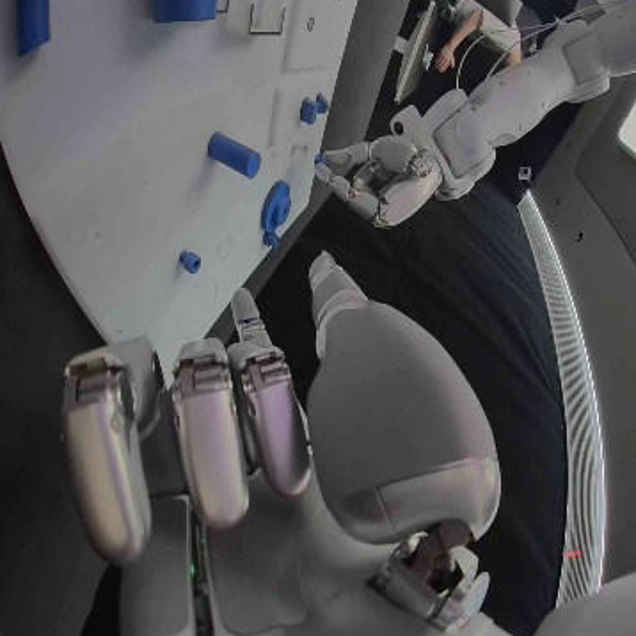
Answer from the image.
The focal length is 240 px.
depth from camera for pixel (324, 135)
38 cm
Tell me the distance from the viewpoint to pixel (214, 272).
24 cm
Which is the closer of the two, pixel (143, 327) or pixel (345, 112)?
pixel (143, 327)
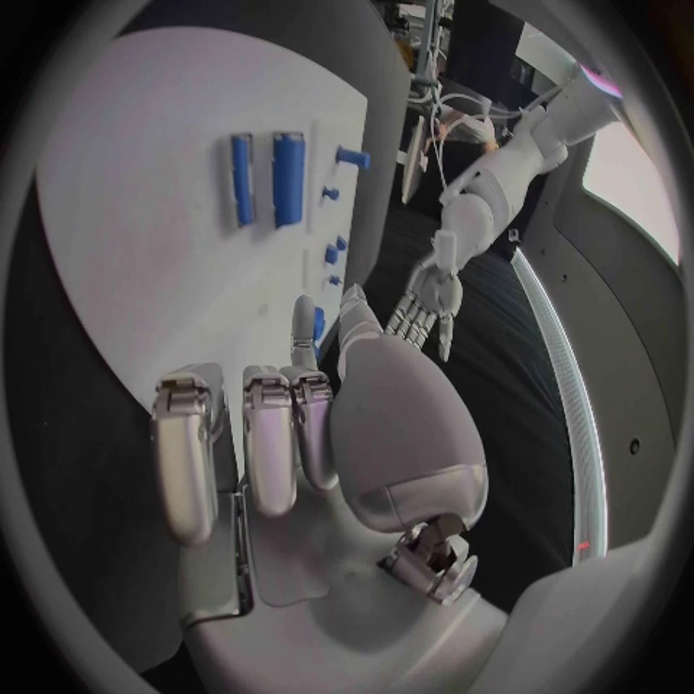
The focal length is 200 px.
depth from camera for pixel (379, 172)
42 cm
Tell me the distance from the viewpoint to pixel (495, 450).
74 cm
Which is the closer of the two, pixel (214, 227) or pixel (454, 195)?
pixel (214, 227)
